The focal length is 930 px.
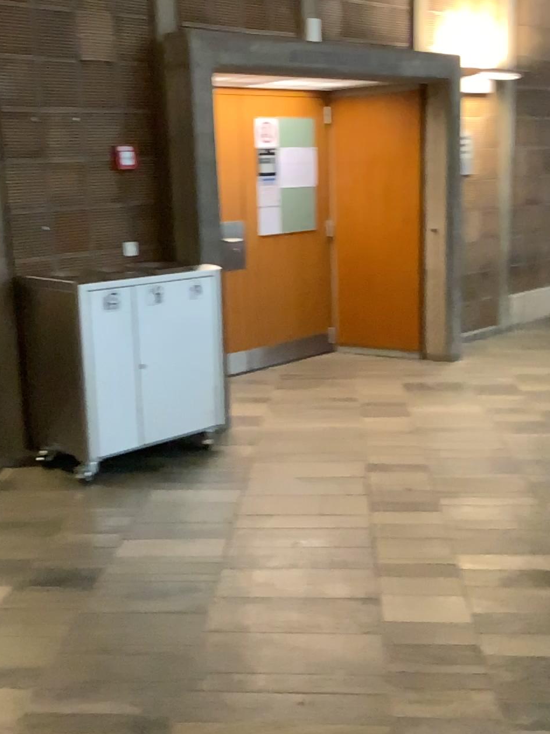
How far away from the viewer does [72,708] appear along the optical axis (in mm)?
2697

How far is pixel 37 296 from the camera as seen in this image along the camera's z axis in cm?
470

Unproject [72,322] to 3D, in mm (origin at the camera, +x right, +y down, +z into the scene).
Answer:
(-996, -216, 4567)

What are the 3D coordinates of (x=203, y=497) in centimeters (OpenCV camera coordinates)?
(-34, 62, 439)

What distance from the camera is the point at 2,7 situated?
477 cm

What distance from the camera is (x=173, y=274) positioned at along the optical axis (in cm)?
496

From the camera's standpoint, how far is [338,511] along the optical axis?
418 centimetres

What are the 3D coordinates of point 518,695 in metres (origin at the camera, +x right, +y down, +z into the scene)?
(0.70, 0.94, 2.70)

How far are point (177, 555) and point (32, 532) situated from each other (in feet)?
2.28

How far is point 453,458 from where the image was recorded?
486 cm

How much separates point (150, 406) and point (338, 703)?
8.25ft

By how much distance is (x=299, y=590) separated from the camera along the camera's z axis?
3413 millimetres

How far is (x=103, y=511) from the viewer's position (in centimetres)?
425

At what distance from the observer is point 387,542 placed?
12.6ft
